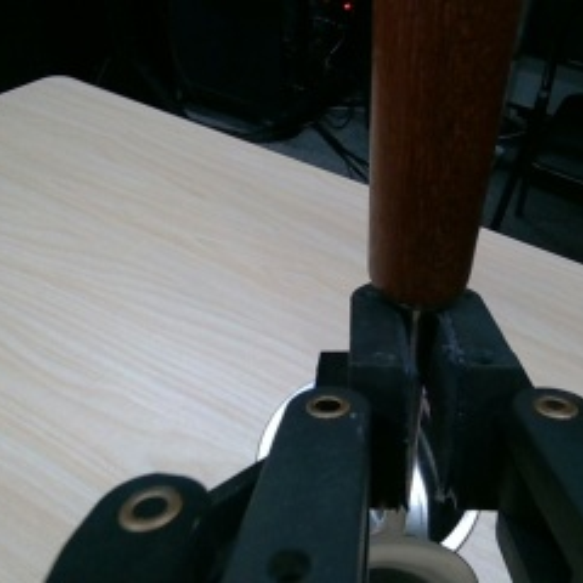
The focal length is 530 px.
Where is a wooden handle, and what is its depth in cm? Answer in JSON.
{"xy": [443, 40], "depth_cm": 6.6}
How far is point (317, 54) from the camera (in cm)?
188.8
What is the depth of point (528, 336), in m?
0.440
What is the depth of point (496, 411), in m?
0.076
